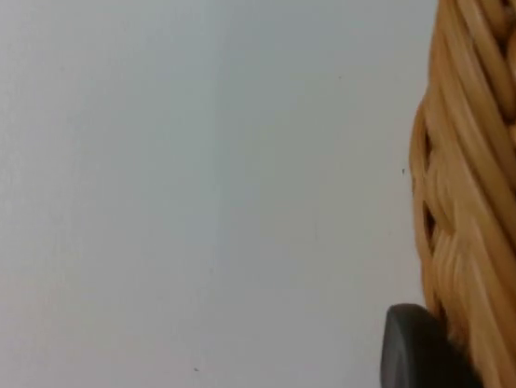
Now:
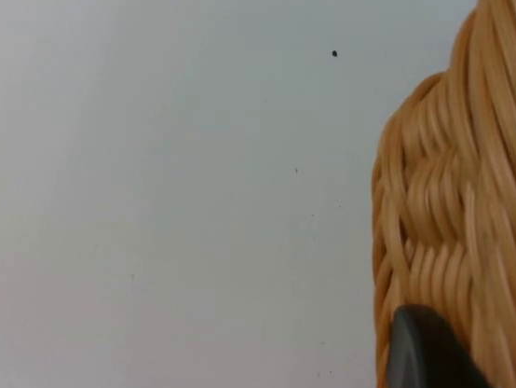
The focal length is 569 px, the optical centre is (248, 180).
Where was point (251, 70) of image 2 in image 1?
[326, 21]
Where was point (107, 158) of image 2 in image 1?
[150, 189]
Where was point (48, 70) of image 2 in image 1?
[50, 86]
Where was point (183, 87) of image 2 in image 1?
[234, 67]
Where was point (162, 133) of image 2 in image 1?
[218, 139]
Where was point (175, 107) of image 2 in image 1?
[229, 99]
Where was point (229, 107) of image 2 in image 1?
[304, 82]
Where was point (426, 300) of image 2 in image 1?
moved
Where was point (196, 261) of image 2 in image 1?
[297, 307]
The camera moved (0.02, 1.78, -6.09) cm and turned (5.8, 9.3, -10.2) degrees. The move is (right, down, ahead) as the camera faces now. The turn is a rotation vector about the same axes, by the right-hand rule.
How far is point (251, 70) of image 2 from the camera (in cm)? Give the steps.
Match in image 1: (326, 21)
Lens distortion: small
With the camera's turn undone = (326, 21) rotated by (-5.8, -9.3, 10.2) degrees = (254, 91)
Shift in y = 91 − 70 = 21 px
Pixels from centre = 91 − 180 = -89 px
Depth = (focal length × move down − pixels from centre × move ahead) / shift = (569 × 1.78 − (-89) × (-6.09)) / 21 = (1012.82 − 542.01) / 21 = 470.81 / 21 = 22.4 cm
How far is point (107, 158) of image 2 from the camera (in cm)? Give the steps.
Match in image 1: (150, 189)
Lens distortion: small
With the camera's turn undone = (150, 189) rotated by (-5.8, -9.3, 10.2) degrees = (46, 221)
Shift in y = 221 − 158 = 63 px
Pixels from centre = 221 − 180 = 41 px
Depth = (focal length × move down − pixels from centre × move ahead) / shift = (569 × 1.78 − 41 × (-6.09)) / 63 = (1012.82 − (-249.69)) / 63 = 1262.51 / 63 = 20.0 cm
